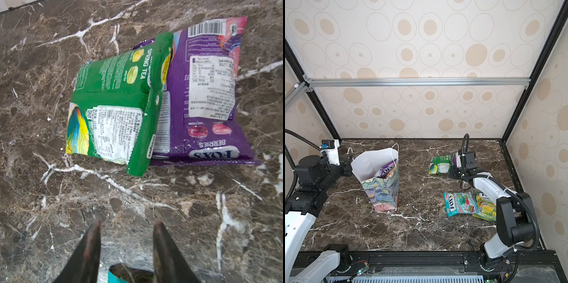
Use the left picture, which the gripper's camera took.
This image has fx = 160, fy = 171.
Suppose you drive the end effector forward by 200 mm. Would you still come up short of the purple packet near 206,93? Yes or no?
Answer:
No.
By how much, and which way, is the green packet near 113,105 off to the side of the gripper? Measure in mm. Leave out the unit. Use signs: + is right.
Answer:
-12
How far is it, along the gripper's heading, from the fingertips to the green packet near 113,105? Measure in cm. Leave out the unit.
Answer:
10.4
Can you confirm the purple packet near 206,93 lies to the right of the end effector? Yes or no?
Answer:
Yes.
